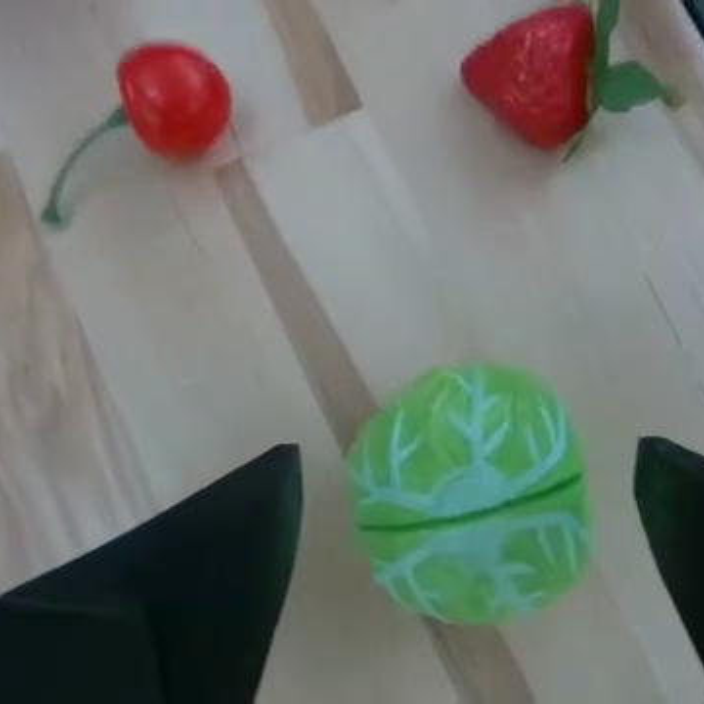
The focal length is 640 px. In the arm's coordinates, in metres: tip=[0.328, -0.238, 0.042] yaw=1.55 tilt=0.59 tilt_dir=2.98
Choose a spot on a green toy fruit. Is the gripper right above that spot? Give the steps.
Green toy fruit: at (472, 519)
Where the gripper would land: (460, 470)
Offset right in the image ≈ 0.002 m
Offset up in the image ≈ -0.009 m
Image right, in the arm's axes = (cos(yaw), sin(yaw)) = (cos(1.55), sin(1.55)) = (0.021, 1.000)
Image up, in the arm's axes = (-sin(yaw), cos(yaw)) = (-1.000, 0.021)
Move = offset right * image right + offset up * image up = 0.002 * (0.021, 1.000) + (-0.009) * (-1.000, 0.021) = (0.009, 0.002) m
Target = tip + move = (0.328, -0.238) + (0.009, 0.002) = (0.337, -0.236) m
Length of the move = sqrt(0.009^2 + 0.002^2) = 0.009 m
Lined up (within 0.02 m)? 0.009 < 0.02, so yes
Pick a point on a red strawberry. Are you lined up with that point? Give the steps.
Red strawberry: at (525, 69)
Where the gripper would land: (460, 470)
Offset right in the image ≈ 0.019 m
Offset up in the image ≈ 0.093 m
Image right, in the arm's axes = (cos(yaw), sin(yaw)) = (cos(1.55), sin(1.55)) = (0.021, 1.000)
Image up, in the arm's axes = (-sin(yaw), cos(yaw)) = (-1.000, 0.021)
Move = offset right * image right + offset up * image up = 0.019 * (0.021, 1.000) + 0.093 * (-1.000, 0.021) = (-0.093, 0.021) m
Target = tip + move = (0.328, -0.238) + (-0.093, 0.021) = (0.235, -0.217) m
Length of the move = sqrt((-0.093)^2 + 0.021^2) = 0.095 m
Lined up (within 0.02 m)? 0.095 >= 0.02, so no
